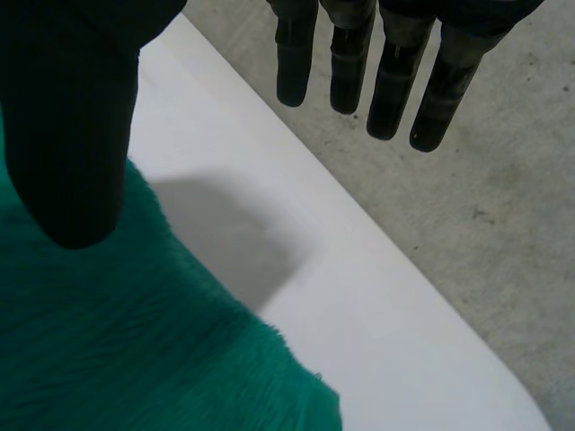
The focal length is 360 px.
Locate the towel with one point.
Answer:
(135,340)

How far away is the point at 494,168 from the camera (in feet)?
1.421

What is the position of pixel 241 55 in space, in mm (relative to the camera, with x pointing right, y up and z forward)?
(-63, 232, 520)

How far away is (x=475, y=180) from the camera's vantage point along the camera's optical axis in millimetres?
443

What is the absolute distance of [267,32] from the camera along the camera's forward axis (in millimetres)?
500

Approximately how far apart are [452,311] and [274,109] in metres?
0.377

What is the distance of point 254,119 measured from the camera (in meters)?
0.436

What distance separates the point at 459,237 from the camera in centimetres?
46.4

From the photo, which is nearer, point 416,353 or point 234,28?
point 416,353

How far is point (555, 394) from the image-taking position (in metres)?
0.462

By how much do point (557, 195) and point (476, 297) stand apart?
0.160m

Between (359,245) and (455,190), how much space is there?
15.3cm

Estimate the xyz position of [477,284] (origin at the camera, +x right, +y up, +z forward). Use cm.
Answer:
(25.7, -9.5, 46.8)

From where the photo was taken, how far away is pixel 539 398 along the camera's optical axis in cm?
47.0

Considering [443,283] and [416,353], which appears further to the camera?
[443,283]

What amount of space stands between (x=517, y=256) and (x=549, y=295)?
62mm

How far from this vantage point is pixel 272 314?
0.260 metres
